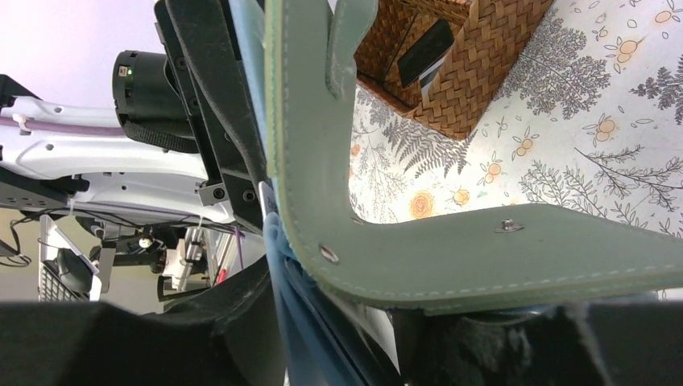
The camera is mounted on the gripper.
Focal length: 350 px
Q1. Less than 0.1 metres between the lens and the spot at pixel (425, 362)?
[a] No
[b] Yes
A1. b

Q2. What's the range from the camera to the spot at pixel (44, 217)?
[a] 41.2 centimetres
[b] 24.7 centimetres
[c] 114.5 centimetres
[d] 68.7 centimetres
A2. d

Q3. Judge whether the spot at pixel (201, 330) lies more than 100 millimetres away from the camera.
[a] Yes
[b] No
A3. b

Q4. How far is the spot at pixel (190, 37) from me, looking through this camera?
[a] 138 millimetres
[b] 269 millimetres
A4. a

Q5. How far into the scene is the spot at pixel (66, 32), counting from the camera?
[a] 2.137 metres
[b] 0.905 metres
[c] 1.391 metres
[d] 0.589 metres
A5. d

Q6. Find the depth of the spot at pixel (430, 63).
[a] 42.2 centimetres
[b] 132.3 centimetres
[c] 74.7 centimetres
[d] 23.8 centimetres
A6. a

